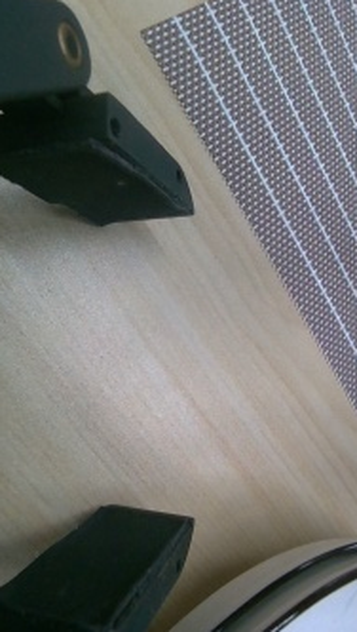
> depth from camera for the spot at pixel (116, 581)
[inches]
2.7 inches.
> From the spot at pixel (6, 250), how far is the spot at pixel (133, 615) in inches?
3.0 inches.
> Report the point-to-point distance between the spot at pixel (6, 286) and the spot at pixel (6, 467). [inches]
1.6 inches.
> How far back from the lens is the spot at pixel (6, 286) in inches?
3.7 inches.
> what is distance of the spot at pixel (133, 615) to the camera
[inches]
2.6 inches.
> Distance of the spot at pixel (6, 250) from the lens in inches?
3.7 inches.
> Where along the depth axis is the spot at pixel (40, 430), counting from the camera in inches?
3.8 inches.
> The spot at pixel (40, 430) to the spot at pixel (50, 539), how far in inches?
1.0 inches.
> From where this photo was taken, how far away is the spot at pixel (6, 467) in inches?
3.7 inches.
